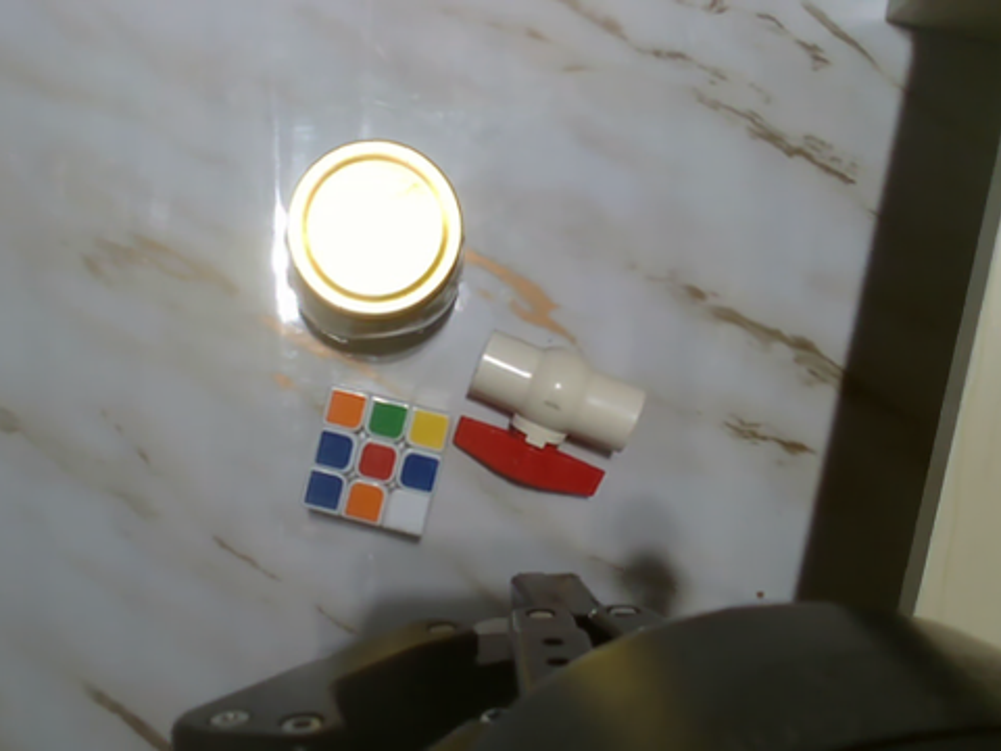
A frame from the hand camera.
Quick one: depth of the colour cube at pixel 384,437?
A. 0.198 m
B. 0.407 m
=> B
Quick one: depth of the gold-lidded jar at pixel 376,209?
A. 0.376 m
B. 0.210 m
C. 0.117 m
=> A
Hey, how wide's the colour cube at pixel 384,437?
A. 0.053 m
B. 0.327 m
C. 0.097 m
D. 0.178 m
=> A
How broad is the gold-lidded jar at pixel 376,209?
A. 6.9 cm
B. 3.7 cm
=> A
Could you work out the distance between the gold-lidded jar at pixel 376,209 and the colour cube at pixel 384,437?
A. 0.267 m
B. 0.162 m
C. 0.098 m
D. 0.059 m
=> C
